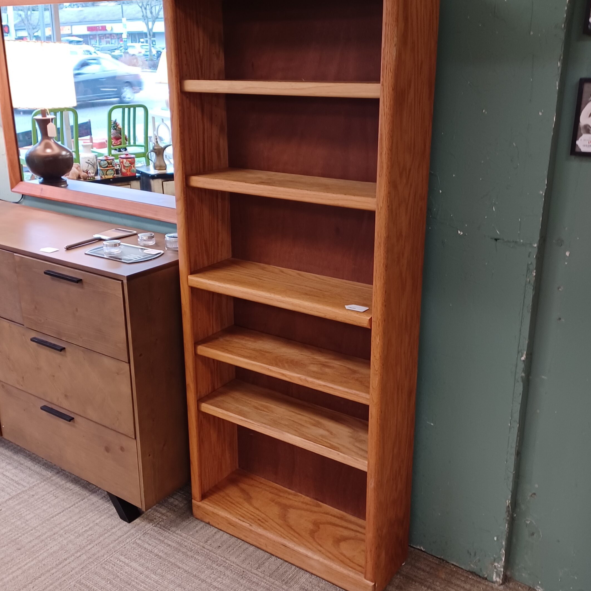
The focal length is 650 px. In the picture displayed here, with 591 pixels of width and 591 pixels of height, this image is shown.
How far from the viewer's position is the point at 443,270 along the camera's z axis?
176 centimetres

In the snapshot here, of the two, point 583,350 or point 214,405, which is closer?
point 583,350

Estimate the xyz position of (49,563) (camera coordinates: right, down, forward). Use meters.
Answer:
(-0.76, 0.83, 2.02)

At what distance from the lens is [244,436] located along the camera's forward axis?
7.57ft

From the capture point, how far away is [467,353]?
5.85 ft

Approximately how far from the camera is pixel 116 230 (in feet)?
7.69

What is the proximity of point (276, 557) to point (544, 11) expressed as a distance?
169 cm

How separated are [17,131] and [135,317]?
1283mm

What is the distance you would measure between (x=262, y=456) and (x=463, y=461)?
73 centimetres

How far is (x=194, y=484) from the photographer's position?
2166 millimetres

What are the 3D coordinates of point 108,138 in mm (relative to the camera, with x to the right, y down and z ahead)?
(-693, -583, 2407)

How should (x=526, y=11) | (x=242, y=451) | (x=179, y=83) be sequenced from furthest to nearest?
1. (x=242, y=451)
2. (x=179, y=83)
3. (x=526, y=11)

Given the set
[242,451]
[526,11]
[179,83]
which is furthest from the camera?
[242,451]

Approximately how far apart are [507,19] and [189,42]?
84 cm

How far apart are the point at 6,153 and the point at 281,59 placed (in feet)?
4.94

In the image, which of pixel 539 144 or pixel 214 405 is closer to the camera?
pixel 539 144

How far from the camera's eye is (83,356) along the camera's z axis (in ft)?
6.79

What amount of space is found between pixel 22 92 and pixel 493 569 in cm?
240

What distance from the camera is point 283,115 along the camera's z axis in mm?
1862

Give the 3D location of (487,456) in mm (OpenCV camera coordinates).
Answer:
(543, 456, 1828)

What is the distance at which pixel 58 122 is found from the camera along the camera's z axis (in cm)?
259

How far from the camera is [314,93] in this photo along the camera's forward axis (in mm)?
1515
